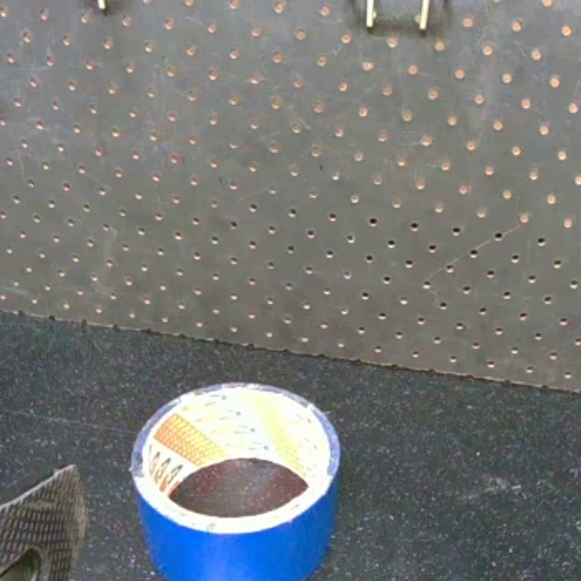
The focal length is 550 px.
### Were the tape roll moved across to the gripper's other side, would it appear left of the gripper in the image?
No

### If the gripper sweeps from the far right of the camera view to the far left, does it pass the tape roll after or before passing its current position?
After

